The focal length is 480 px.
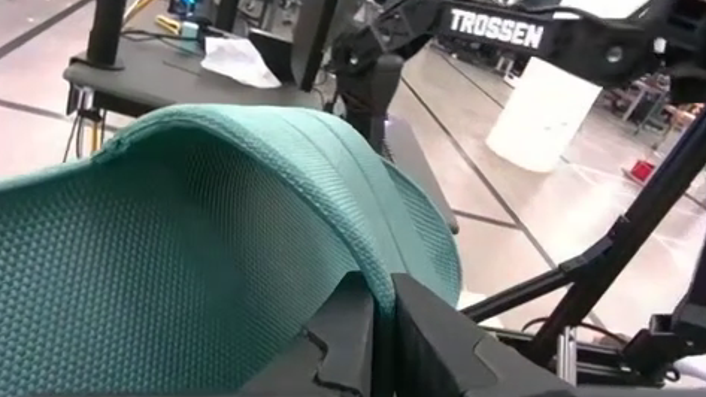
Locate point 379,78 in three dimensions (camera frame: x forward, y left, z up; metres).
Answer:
(0.547, -0.029, 0.134)

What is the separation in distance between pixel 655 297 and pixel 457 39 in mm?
3389

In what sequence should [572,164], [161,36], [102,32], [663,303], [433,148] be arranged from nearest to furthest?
[102,32] → [161,36] → [663,303] → [433,148] → [572,164]

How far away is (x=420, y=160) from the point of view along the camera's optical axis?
48.83 inches

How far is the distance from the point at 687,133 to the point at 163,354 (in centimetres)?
68.1

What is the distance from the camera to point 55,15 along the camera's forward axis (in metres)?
3.68

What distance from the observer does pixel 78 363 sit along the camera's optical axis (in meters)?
0.10

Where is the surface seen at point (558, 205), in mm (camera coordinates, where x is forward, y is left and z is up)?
(4045, -1692, -58)

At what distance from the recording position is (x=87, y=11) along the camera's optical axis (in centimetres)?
404.5

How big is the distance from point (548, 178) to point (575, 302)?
407.6cm

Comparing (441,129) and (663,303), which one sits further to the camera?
(441,129)

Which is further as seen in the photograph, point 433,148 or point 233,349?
point 433,148

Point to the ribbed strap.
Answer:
(344, 157)

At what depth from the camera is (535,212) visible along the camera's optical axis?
3.70m

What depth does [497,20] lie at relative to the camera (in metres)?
0.47

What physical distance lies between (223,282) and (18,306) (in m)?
0.05

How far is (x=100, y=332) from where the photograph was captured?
0.356 feet

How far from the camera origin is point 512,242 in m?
3.15
